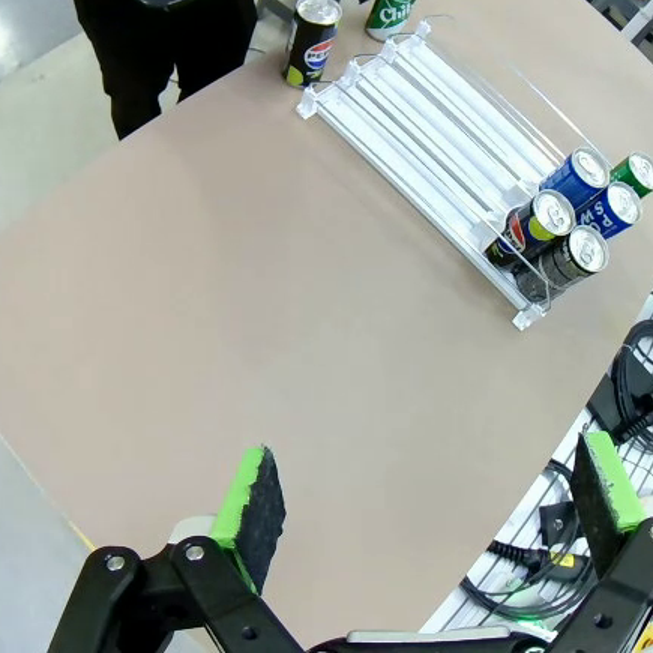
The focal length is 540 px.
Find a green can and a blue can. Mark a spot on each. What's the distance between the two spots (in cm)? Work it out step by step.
Green can: pixel (637, 171), depth ≈ 58.1 cm
Blue can: pixel (581, 176), depth ≈ 54.5 cm
Offset in the image plane ≈ 8.8 cm
Depth offset = 58.1 − 54.5 = 3.6 cm
Distance = √(offset in the image plane² + depth offset²) = √(8.8² + 3.6²) = 9.5 cm
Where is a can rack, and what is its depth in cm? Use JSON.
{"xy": [467, 156], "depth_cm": 67.9}
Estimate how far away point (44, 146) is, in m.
1.38
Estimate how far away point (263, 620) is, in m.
0.08
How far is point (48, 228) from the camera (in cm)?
49.0
